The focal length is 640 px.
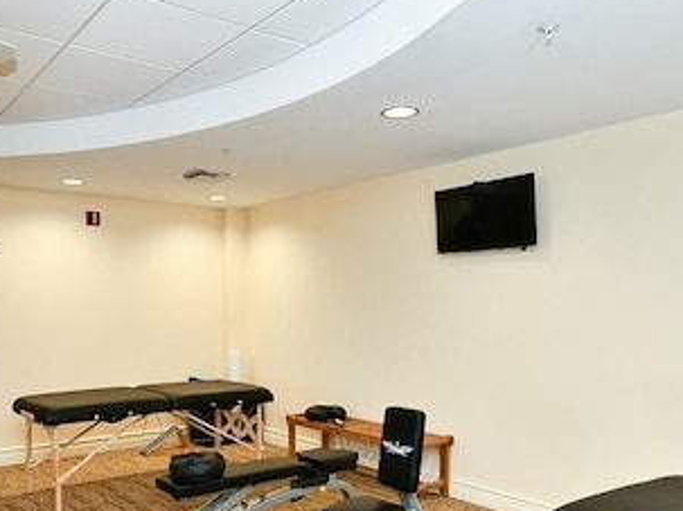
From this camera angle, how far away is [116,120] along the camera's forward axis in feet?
12.5

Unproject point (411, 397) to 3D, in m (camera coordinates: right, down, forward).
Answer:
(0.47, 1.03, 4.61)

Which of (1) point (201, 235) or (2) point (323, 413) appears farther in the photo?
(1) point (201, 235)

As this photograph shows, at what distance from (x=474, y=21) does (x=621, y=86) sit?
109 centimetres

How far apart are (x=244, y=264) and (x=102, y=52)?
346cm

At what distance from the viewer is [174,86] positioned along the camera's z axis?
11.2ft

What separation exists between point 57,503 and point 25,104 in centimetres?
241

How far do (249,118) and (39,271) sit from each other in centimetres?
276

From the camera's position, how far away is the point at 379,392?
4.84 meters

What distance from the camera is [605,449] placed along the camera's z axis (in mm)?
3618

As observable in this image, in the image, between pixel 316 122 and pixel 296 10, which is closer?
pixel 296 10

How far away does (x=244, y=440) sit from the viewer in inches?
209

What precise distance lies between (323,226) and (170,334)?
1.77 metres

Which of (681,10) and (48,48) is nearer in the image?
(681,10)

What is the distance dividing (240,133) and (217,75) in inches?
16.1

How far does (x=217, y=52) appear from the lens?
9.82 feet

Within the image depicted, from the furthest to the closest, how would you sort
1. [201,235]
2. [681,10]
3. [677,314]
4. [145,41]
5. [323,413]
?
[201,235] → [323,413] → [677,314] → [145,41] → [681,10]

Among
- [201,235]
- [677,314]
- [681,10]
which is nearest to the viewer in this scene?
[681,10]

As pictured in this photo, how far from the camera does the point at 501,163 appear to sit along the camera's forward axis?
13.7ft

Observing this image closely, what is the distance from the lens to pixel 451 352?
4.37m

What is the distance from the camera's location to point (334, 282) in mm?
5261

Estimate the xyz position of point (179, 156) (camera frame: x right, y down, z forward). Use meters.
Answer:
(-1.07, -0.64, 4.09)

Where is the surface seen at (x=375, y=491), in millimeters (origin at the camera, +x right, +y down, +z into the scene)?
(215, 1659, 4412)
